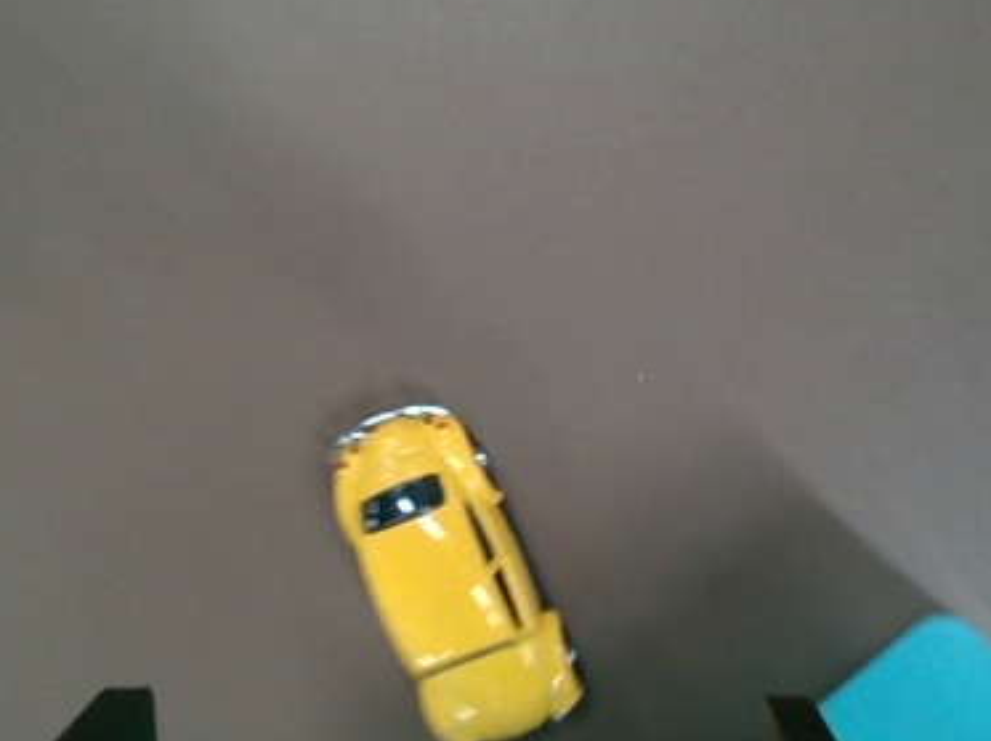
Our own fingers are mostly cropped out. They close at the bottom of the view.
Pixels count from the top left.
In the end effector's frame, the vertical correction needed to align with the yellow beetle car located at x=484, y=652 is 2 in down.
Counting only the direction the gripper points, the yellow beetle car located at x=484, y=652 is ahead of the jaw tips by 5 in.
